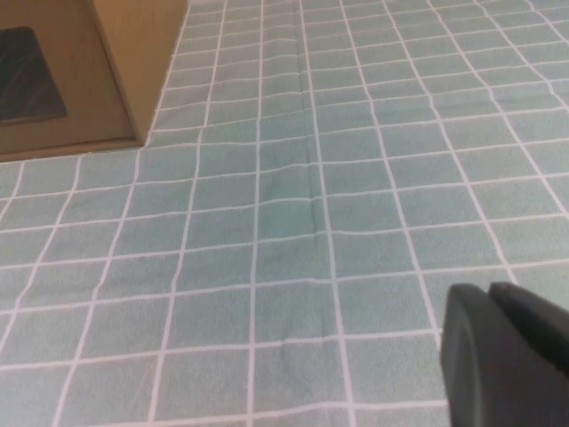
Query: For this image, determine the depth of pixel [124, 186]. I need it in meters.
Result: ~0.431 m
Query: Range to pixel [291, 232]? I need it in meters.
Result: ~0.369 m
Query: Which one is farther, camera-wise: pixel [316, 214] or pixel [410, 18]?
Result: Pixel [410, 18]
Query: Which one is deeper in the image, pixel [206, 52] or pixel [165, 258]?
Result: Pixel [206, 52]
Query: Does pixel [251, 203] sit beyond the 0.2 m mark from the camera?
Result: Yep
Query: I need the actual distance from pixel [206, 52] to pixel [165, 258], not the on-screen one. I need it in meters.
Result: ~0.334 m
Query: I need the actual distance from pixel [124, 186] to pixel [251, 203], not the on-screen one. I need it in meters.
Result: ~0.109 m
